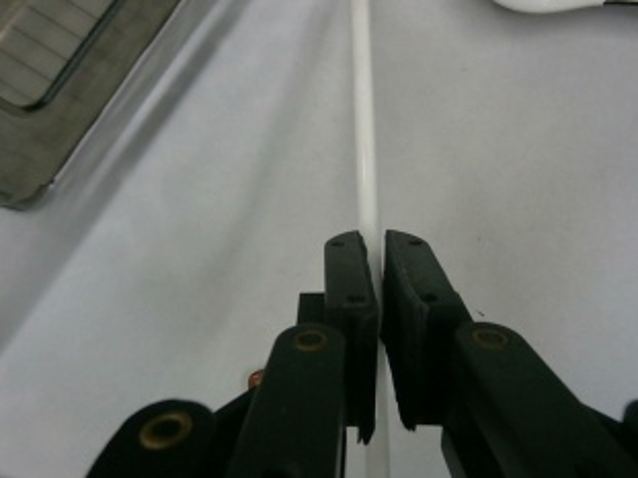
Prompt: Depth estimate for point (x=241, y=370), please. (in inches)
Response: Estimated at 6.8 inches.

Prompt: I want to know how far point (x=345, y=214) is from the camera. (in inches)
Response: Roughly 7.0 inches.

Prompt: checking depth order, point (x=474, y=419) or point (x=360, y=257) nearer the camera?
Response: Point (x=474, y=419) is nearer the lens.

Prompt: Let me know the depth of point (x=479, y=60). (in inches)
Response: Approximately 7.3 inches.

